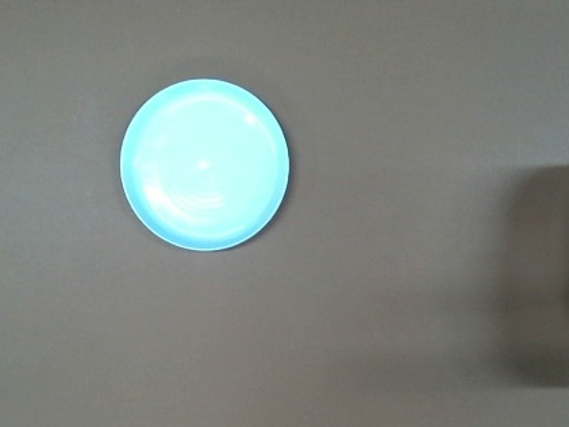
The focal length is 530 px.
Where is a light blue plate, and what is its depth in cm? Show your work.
Location: (204, 149)
Edges: (204, 80), (204, 250)
Size in the image = 250 - 80 = 170 px
True size ≈ 18.6 cm
Depth = focal length · true size / size in the image = 530 · 18.6 / 170 = 58.0 cm
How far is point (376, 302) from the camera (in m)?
0.607
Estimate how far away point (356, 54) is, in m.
0.579
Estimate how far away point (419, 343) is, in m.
0.612
